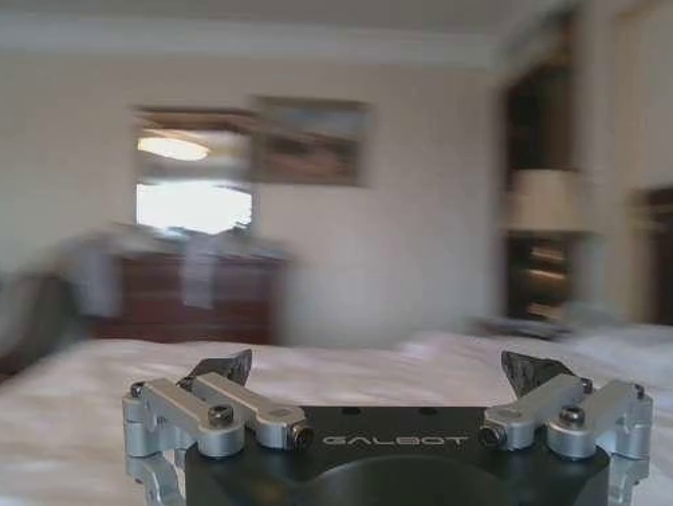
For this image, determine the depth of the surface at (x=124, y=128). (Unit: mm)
3672 millimetres
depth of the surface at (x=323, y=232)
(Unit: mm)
3778 millimetres
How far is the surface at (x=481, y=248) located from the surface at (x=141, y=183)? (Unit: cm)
247.3 centimetres
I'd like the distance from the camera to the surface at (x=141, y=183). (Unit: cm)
366.0 centimetres
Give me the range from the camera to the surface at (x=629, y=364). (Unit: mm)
1457 millimetres
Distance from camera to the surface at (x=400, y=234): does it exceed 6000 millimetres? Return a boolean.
False
